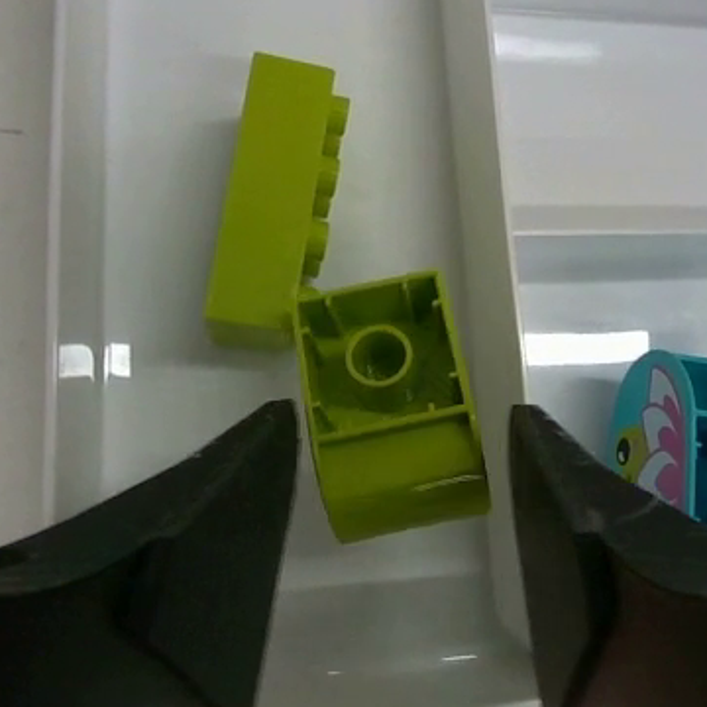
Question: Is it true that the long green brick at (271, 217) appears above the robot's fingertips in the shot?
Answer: Yes.

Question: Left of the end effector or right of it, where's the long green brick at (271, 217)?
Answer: Left, no doubt.

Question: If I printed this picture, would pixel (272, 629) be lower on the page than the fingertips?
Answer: Yes.

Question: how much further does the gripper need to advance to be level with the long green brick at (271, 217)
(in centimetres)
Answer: Something like 4.5 cm.

